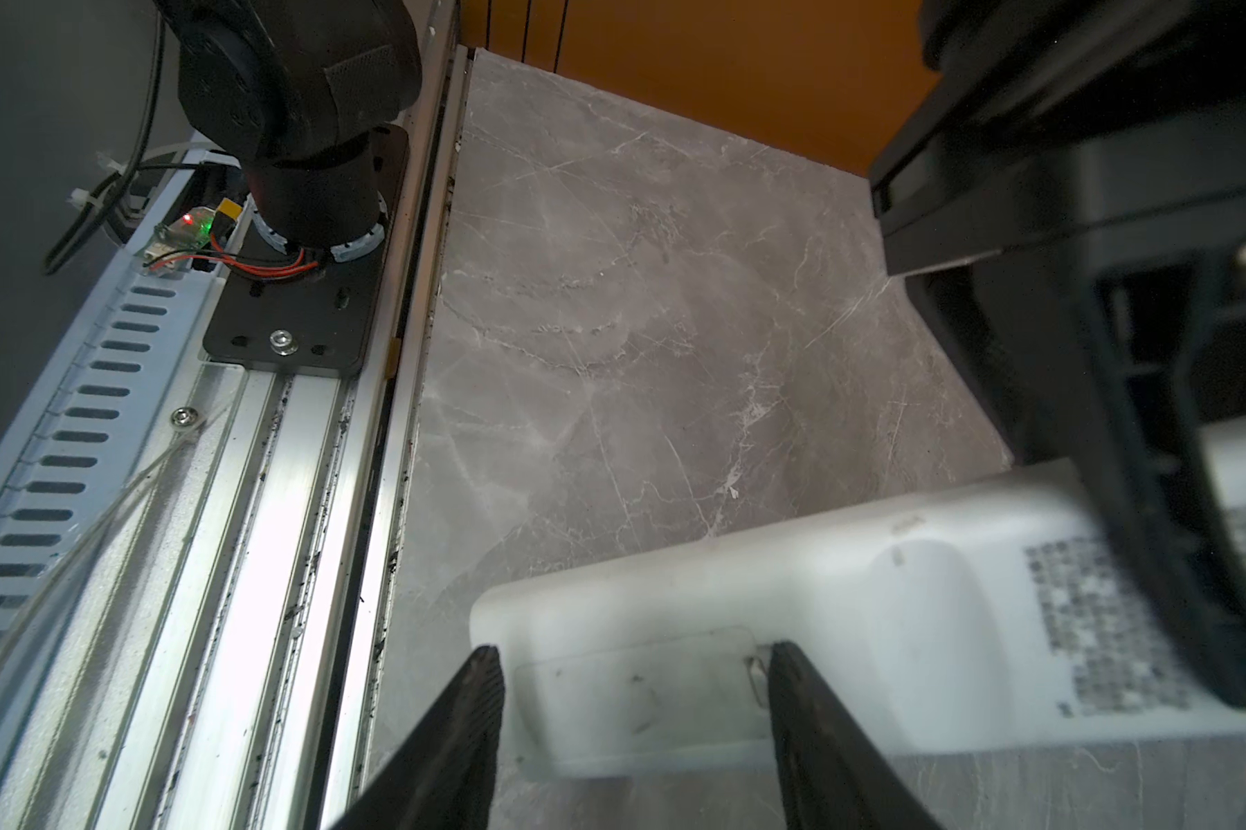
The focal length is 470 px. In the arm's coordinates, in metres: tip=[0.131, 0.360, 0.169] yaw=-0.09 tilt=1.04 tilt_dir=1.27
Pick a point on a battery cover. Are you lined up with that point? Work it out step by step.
Battery cover: at (642, 690)
Spot straight below the gripper: (626, 668)
Error right in the image: about 0.004 m
Error up in the image: about -0.004 m
Image right, in the arm's axes = (cos(yaw), sin(yaw)) = (cos(-0.09), sin(-0.09)) = (0.996, -0.090)
Image up, in the arm's axes = (-sin(yaw), cos(yaw)) = (0.090, 0.996)
Move = error right * image right + error up * image up = 0.004 * (0.996, -0.090) + (-0.004) * (0.090, 0.996) = (0.004, -0.004) m
Target = tip + move = (0.131, 0.360) + (0.004, -0.004) = (0.135, 0.356) m
Length of the move = sqrt(0.004^2 + (-0.004)^2) = 0.006 m
Lined up (within 0.02 m)? 0.006 < 0.02, so yes
